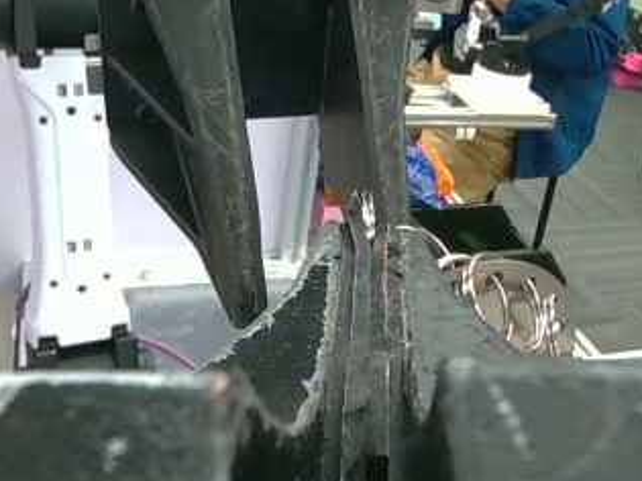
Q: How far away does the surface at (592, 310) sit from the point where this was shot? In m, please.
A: 2.513 meters
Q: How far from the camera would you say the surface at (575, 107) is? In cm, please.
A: 154.0 centimeters
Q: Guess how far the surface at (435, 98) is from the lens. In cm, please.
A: 150.5 centimeters
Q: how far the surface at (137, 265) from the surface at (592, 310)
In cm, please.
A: 193.3 centimeters
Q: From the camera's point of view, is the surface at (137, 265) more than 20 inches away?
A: yes
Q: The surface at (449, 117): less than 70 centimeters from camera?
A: no
